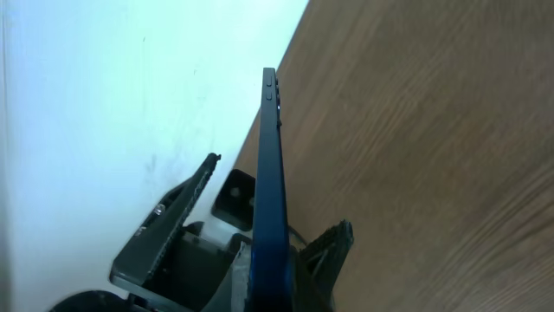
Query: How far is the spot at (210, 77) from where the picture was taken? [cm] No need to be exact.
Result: Estimated at 46 cm.
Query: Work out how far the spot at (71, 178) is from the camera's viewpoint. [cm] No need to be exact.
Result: About 44 cm from the camera.
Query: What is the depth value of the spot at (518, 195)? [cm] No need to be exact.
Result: Somewhere near 25 cm.
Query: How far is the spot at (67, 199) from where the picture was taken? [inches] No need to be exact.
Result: Maybe 18 in.
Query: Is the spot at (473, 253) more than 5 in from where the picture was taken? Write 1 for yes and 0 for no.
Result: 1
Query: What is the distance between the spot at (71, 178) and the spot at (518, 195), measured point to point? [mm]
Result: About 577 mm apart.
